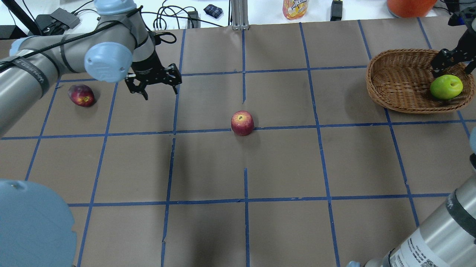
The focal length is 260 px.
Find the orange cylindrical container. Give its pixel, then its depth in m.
(405, 9), 1.102 m
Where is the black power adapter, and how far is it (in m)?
(336, 10), 1.157 m
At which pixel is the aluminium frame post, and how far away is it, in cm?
(239, 7), 96.9 cm
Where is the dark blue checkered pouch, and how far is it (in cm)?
(214, 11), 120.9 cm
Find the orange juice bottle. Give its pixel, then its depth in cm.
(292, 9), 115.5 cm
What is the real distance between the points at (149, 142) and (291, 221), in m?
0.52
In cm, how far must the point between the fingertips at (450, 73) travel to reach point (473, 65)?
5.5
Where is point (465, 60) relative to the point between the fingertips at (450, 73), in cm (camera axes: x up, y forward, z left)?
2.4, -6.5, 0.9
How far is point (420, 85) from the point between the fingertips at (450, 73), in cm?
10.8
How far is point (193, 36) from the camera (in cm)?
107.6
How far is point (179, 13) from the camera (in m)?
1.23
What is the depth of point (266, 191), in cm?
79.5
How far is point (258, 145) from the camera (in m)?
0.86
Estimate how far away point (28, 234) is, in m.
0.22
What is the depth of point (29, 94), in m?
0.42
